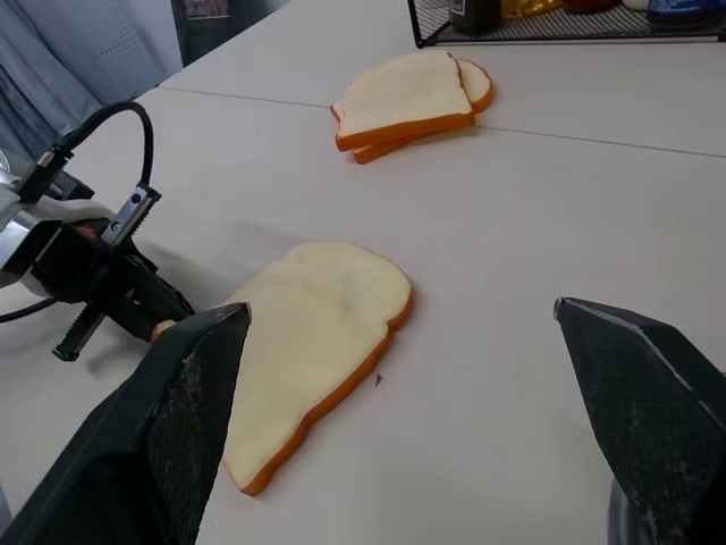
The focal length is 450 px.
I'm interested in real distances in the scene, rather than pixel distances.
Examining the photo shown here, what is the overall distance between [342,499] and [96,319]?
0.192 m

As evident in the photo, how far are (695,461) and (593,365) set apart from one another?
0.092 ft

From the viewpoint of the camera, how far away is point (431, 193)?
31.9cm

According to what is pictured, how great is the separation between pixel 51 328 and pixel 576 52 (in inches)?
19.65

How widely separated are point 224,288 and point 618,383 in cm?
27.0

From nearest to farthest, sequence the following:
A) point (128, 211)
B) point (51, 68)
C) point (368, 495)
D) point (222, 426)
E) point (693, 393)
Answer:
point (693, 393) → point (222, 426) → point (368, 495) → point (128, 211) → point (51, 68)

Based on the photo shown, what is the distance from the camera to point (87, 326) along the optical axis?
277 mm

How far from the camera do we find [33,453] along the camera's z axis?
25.7 cm

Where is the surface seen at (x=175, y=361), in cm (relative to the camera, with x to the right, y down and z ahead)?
(-2.8, 1.4, 6.9)

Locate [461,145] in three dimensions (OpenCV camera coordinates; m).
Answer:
(0.082, -0.101, 0.352)

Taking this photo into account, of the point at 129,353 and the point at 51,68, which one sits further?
the point at 51,68

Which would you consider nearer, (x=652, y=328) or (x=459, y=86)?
(x=652, y=328)

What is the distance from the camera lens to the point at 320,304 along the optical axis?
268mm

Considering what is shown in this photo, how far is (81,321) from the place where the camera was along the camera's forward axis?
0.276 m

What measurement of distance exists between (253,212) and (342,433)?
219mm

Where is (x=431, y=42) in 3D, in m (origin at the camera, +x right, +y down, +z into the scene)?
(0.084, -0.262, 0.504)

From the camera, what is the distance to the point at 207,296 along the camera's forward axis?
31.0cm

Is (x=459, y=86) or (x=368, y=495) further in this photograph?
(x=459, y=86)

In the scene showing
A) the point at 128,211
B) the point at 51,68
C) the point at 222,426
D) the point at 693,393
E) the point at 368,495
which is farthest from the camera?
the point at 51,68

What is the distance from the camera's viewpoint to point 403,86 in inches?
15.62

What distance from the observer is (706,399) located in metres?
0.060

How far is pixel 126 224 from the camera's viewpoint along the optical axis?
0.264 m
